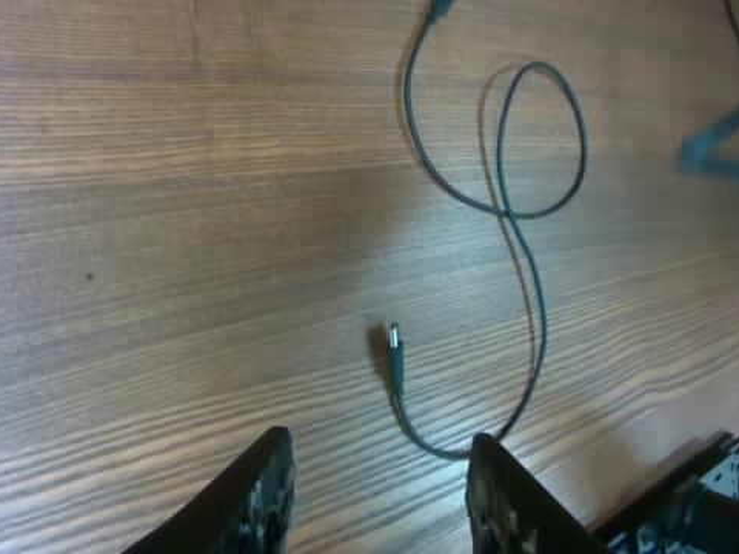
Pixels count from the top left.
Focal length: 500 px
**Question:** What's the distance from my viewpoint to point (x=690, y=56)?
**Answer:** 0.518 m

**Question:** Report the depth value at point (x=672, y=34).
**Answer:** 0.499 m

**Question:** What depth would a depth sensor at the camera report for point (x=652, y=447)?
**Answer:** 0.506 m

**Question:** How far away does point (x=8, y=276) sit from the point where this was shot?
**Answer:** 0.229 m

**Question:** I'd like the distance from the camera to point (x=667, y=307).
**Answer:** 0.509 m

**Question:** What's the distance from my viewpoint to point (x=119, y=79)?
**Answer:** 0.250 m

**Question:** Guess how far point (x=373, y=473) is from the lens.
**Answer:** 0.331 m

